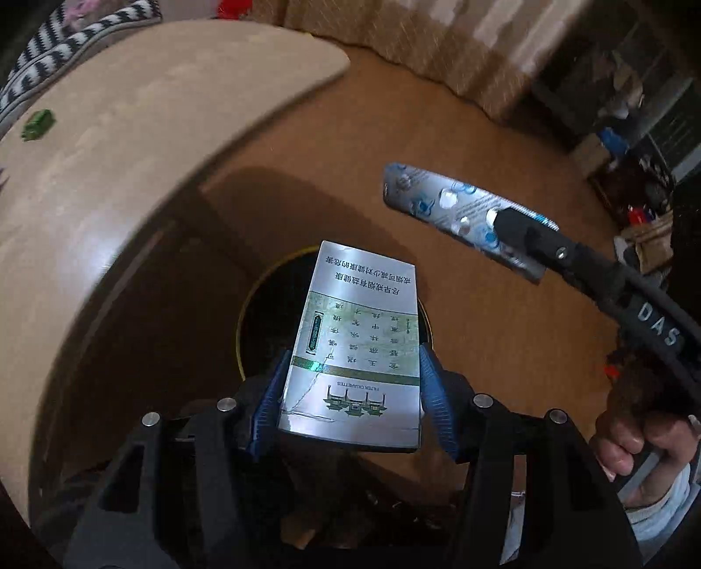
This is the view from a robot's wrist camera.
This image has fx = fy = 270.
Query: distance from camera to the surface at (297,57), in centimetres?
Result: Approximately 19.1 centimetres
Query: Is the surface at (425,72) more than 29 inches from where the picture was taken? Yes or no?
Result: Yes
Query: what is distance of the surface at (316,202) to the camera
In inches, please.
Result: Approximately 27.2 inches
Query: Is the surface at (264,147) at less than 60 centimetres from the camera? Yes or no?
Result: No
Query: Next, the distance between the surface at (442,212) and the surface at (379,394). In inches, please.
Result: Approximately 4.0 inches
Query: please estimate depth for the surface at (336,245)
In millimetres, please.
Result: Approximately 143 millimetres
